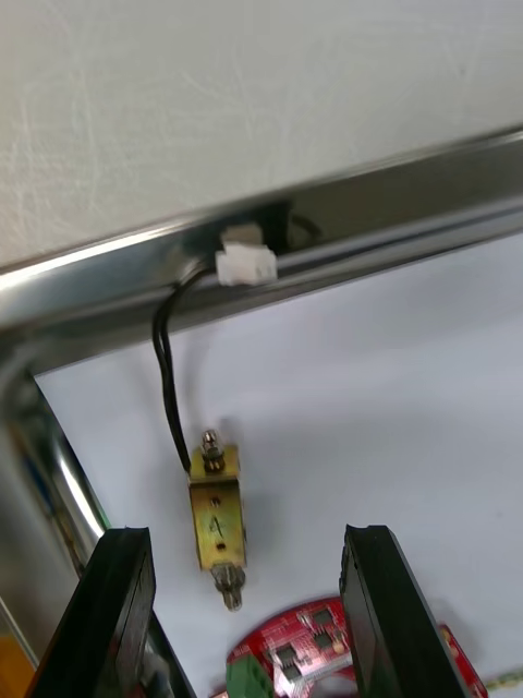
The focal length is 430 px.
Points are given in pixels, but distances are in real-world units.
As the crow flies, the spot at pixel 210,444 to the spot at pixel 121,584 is 1.6 inches.
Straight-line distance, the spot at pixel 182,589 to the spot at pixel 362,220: 5.0 inches.
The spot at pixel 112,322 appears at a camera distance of 4.2 inches.
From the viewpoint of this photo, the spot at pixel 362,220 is 3.1 inches away.
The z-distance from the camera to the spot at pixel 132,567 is 3.5 inches.
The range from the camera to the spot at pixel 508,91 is 4.0 inches.
